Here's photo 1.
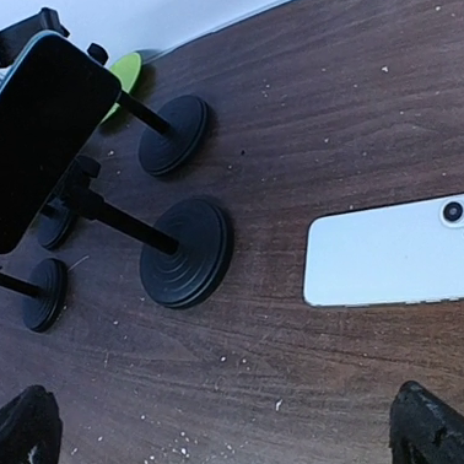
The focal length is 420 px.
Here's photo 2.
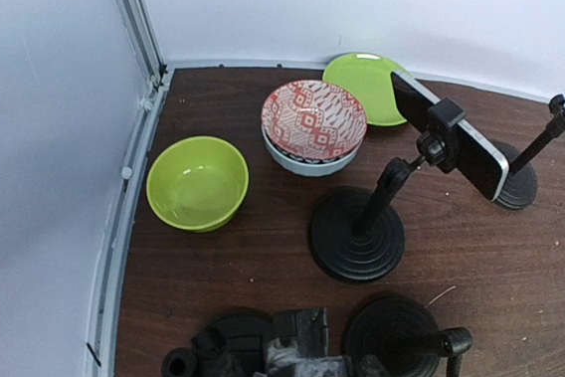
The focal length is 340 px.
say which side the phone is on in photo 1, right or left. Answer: right
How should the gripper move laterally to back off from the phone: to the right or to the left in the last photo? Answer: left
